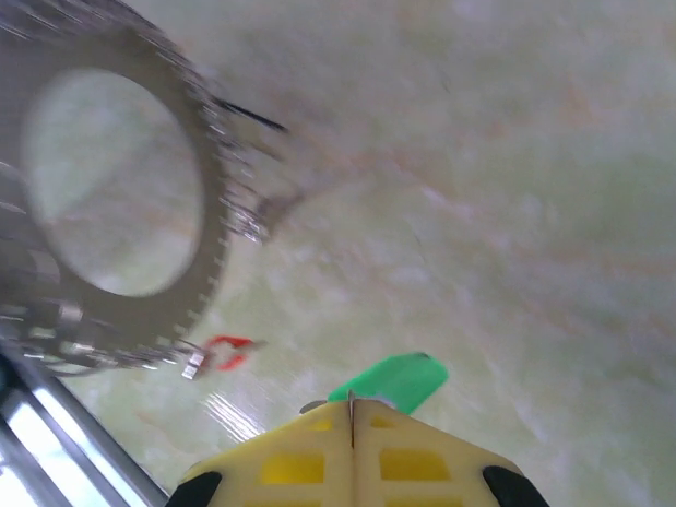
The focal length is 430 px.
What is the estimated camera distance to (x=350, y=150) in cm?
30.3

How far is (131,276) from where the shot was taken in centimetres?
33.1

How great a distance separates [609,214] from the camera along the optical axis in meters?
0.24

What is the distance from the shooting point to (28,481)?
1.016 ft

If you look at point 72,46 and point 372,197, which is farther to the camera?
point 372,197

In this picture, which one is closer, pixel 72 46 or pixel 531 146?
pixel 72 46

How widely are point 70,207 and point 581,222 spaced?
1.307ft

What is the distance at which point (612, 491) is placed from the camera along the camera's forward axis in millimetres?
205

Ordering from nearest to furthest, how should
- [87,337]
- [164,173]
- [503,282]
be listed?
[87,337]
[503,282]
[164,173]

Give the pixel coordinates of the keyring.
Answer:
[213,227]

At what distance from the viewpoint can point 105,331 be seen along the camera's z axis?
144 millimetres

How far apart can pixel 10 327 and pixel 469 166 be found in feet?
0.81

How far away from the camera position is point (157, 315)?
6.50 inches

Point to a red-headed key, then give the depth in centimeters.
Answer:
(226, 352), 28.9 centimeters

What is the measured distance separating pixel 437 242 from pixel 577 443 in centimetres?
13.2

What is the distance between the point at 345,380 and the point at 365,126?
0.575ft

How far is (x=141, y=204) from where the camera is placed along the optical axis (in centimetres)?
34.8

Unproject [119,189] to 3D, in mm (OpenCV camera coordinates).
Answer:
(-185, -54, 361)

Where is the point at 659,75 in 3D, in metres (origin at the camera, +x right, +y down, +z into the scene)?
(0.194, -0.107, 0.252)
